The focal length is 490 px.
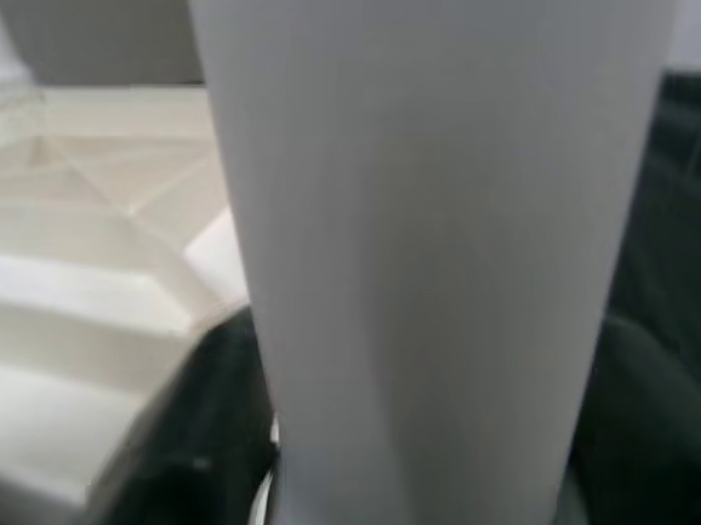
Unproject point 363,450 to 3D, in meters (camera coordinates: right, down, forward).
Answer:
(0.001, 0.021, 0.054)

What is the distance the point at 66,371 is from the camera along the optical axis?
0.606ft

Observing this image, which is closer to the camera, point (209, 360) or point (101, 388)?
point (209, 360)

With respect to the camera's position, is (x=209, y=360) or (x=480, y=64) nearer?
(x=480, y=64)

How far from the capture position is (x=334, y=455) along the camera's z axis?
0.184 ft

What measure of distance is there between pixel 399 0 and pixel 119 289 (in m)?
0.216

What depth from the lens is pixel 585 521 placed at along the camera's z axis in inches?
2.36

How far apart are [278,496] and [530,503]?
0.033m

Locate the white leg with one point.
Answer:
(437, 246)

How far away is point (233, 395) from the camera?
6.1cm

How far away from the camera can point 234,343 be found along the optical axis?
2.67 inches

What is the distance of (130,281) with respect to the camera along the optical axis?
22.8cm

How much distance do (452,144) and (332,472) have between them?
0.129 ft

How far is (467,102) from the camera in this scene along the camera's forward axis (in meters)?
0.044

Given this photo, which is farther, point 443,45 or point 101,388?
point 101,388

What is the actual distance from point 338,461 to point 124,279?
0.666ft

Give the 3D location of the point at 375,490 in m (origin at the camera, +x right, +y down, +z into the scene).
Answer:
(0.003, 0.026, 0.056)

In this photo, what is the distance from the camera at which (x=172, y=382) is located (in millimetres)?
63
